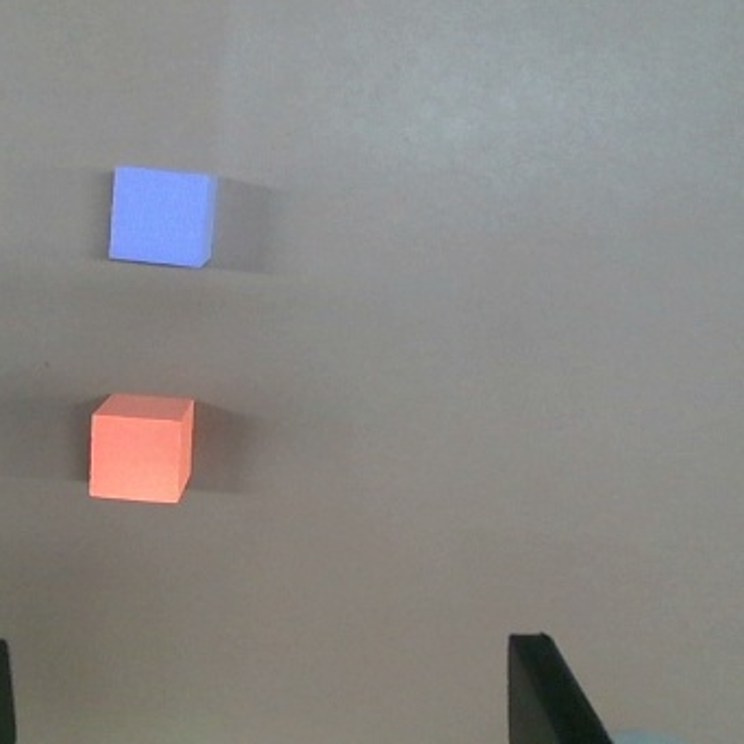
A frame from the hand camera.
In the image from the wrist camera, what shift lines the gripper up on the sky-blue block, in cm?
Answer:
Left by 8.4 cm / up by 10.2 cm
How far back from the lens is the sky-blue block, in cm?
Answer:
54.6 cm
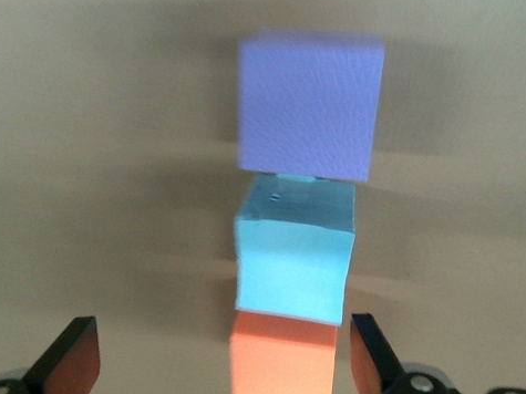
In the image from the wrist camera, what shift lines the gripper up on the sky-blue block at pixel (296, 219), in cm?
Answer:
Right by 3.2 cm / up by 2.9 cm
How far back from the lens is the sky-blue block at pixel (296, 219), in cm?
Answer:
20.7 cm
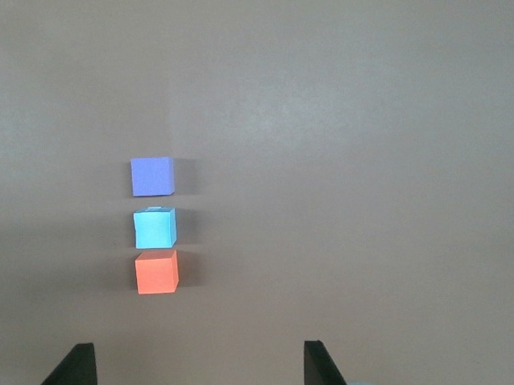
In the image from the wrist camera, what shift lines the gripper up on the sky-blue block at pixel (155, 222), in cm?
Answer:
Left by 9.8 cm / up by 0.5 cm
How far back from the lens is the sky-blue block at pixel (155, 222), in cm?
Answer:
58.2 cm
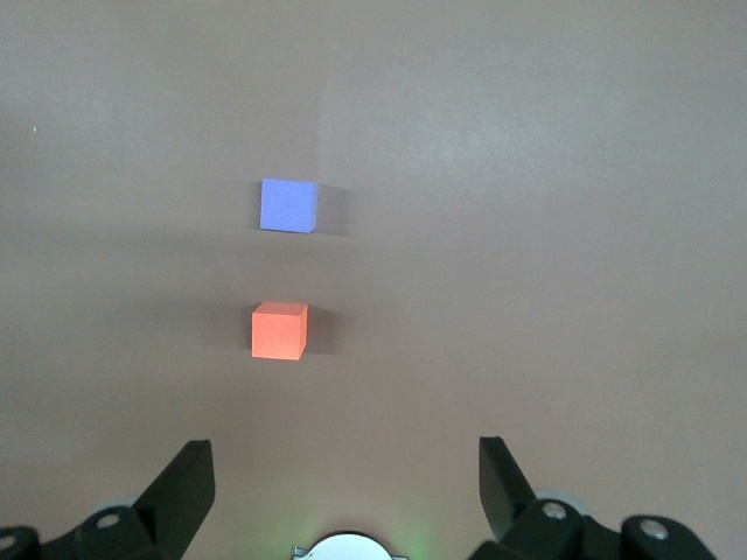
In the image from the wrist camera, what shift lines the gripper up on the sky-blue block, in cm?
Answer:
Left by 9.0 cm / up by 11.2 cm
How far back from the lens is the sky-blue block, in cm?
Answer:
54.1 cm
